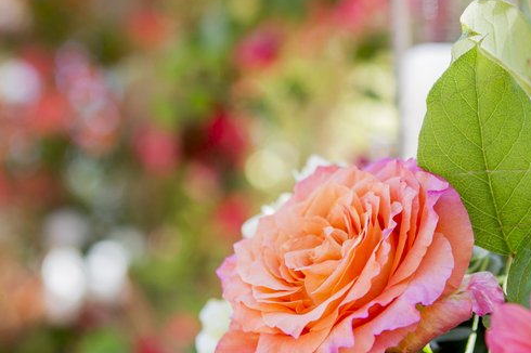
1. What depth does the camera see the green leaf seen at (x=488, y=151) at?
roughly 53.0 centimeters
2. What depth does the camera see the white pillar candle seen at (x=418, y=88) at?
roughly 73.6 centimeters
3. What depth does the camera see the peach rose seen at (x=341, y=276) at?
roughly 52.6 centimeters
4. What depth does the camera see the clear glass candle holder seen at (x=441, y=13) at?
roughly 76.0 centimeters
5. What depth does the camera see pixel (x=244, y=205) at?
roughly 152.4 centimeters
